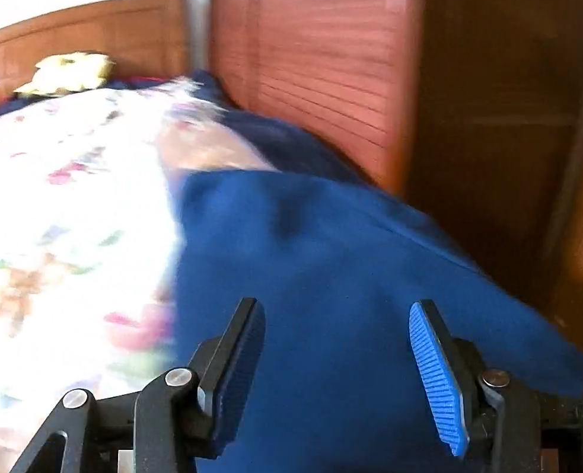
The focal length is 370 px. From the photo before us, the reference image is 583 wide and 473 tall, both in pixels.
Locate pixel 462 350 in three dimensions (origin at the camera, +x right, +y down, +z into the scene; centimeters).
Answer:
(4.5, 3.1, 8.6)

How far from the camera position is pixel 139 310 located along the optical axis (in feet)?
1.137

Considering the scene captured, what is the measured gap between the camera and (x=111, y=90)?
4.673 feet

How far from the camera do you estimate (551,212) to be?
0.676 m

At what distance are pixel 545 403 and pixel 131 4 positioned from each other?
2.126 m

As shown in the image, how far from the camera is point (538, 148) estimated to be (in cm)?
55.9

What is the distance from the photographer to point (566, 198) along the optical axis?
2.080 feet

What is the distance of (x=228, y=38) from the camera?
1164 millimetres

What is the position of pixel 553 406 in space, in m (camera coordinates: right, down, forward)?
(0.060, 0.042, 0.063)

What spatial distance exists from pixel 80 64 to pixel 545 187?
1.885 m

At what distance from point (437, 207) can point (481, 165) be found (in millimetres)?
107

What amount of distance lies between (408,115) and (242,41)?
781 mm

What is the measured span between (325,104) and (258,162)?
15.5 centimetres

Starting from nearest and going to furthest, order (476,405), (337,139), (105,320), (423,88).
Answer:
1. (476,405)
2. (105,320)
3. (423,88)
4. (337,139)

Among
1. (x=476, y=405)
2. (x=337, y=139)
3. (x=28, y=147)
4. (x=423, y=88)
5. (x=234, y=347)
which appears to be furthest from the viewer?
(x=28, y=147)

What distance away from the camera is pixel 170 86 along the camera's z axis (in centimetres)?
144.6

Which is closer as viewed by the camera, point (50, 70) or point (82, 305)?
point (82, 305)

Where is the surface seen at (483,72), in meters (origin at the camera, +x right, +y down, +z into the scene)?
(0.276, -0.241, 0.440)

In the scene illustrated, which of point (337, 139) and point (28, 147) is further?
point (28, 147)

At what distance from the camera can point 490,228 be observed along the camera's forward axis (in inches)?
24.41

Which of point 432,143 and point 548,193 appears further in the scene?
point 548,193

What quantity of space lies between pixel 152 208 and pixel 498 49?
576mm

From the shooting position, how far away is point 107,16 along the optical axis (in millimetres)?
1485
